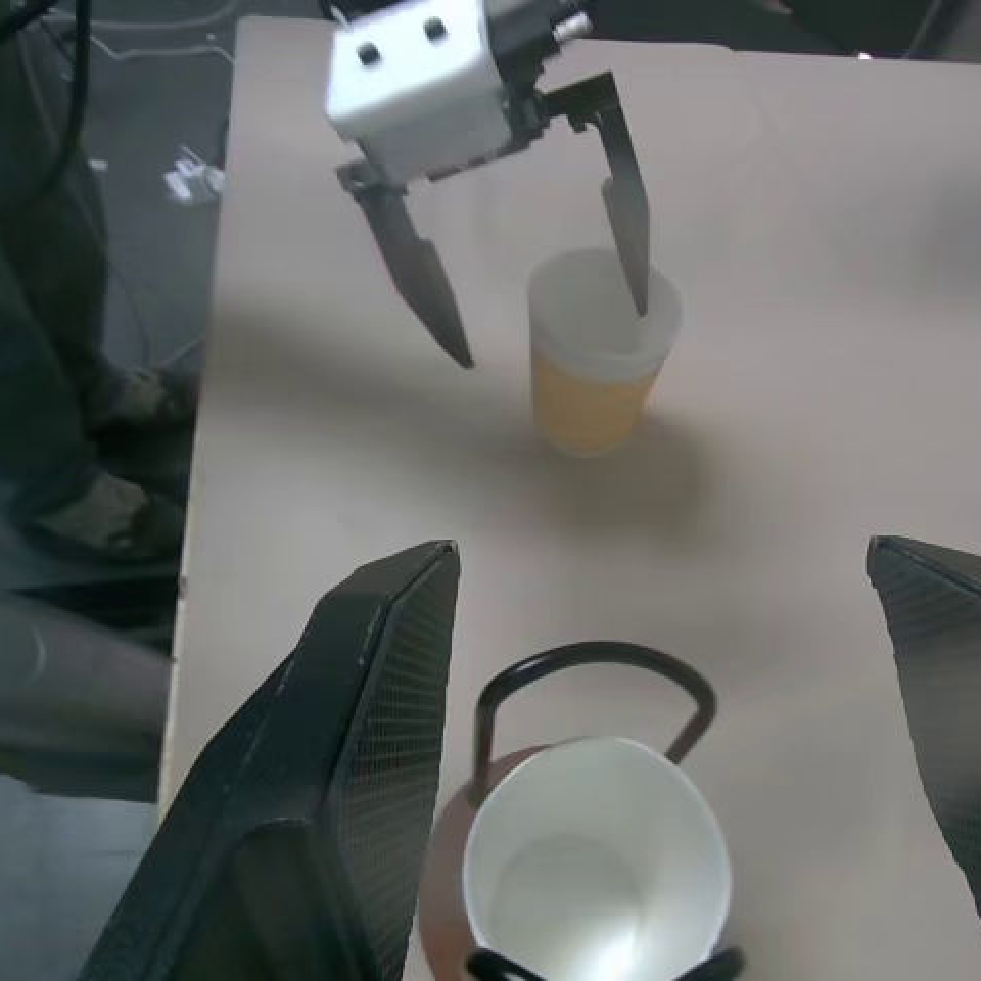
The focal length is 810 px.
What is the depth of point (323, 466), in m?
0.385
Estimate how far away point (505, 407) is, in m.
0.416
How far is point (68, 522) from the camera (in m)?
1.036
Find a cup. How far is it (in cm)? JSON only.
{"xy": [595, 352], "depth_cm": 33.6}
